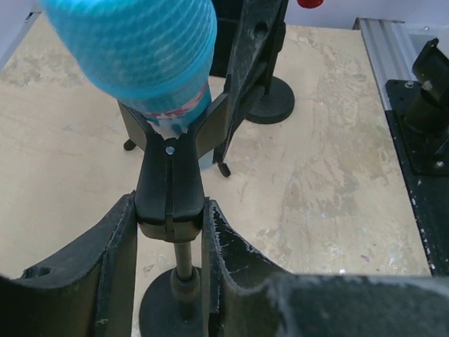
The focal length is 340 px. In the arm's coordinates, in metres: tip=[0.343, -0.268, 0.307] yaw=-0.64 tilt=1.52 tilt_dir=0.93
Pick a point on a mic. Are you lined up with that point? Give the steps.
Mic: pixel (128, 5)
Where the gripper would land if lowered straight down: (170, 206)
Offset right in the picture ≈ 0.000 m
Offset up in the picture ≈ -0.008 m, after correcting for the viewing angle (in raw pixels, the point is above the landing spot)
Picture right, in the arm's axes = (cos(yaw), sin(yaw)) = (cos(-0.64), sin(-0.64)) = (0.802, -0.597)
Picture up, in the arm's axes = (-sin(yaw), cos(yaw)) = (0.597, 0.802)
Move = offset right × picture right + offset up × picture up = 0.000 × (0.802, -0.597) + (-0.008) × (0.597, 0.802) = (-0.005, -0.006) m
New position = tip + move = (0.343, -0.268) + (-0.005, -0.006) = (0.338, -0.274) m
Length of the move = √((-0.005)² + (-0.006)²) = 0.008 m
Lined up (within 0.02 m)? 0.008 < 0.02, so yes
